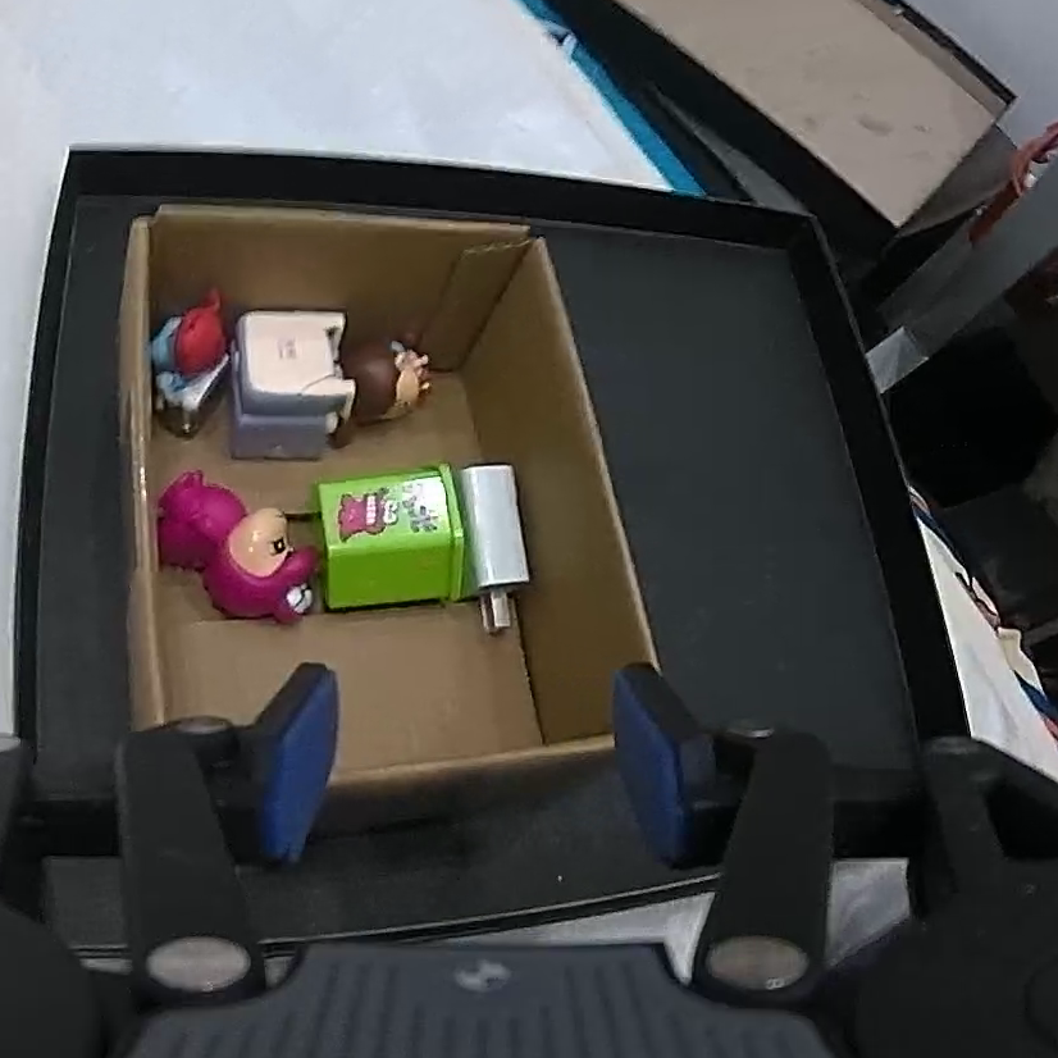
To centre the red toy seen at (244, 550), which direction would be productive to pan, right or left?
left

Should a centred tool travel away from or towards the left side of the frame to grab the red toy?
towards

